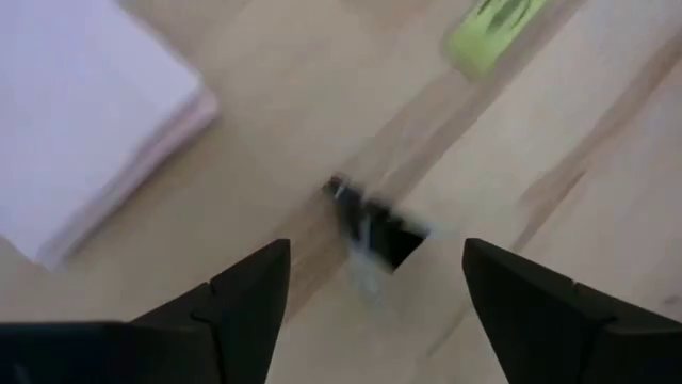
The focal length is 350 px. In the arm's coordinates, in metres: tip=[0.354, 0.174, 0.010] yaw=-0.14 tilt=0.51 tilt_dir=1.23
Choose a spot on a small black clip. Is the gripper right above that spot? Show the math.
Small black clip: pixel (372, 230)
Where the gripper would land: (368, 251)
Offset right in the image ≈ 0.001 m
Offset up in the image ≈ 0.007 m
Image right, in the arm's axes = (cos(yaw), sin(yaw)) = (cos(-0.14), sin(-0.14)) = (0.990, -0.140)
Image up, in the arm's axes = (-sin(yaw), cos(yaw)) = (0.140, 0.990)
Move = offset right · image right + offset up · image up = 0.001 · (0.990, -0.140) + 0.007 · (0.140, 0.990) = (0.002, 0.007) m
Goal = tip + move = (0.354, 0.174) + (0.002, 0.007) = (0.356, 0.181) m
Distance to move = √(0.002² + 0.007²) = 0.007 m
Lined up (within 0.02 m)? 0.007 < 0.02, so yes
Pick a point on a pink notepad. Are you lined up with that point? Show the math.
Pink notepad: pixel (86, 117)
Where the gripper would land: (368, 251)
Offset right in the image ≈ -0.091 m
Offset up in the image ≈ 0.041 m
Image right, in the arm's axes = (cos(yaw), sin(yaw)) = (cos(-0.14), sin(-0.14)) = (0.990, -0.140)
Image up, in the arm's axes = (-sin(yaw), cos(yaw)) = (0.140, 0.990)
Move = offset right · image right + offset up · image up = -0.091 · (0.990, -0.140) + 0.041 · (0.140, 0.990) = (-0.084, 0.053) m
Goal = tip + move = (0.354, 0.174) + (-0.084, 0.053) = (0.270, 0.227) m
Distance to move = √((-0.084)² + 0.053²) = 0.099 m
Lined up (within 0.02 m)? 0.099 ≥ 0.02, so no
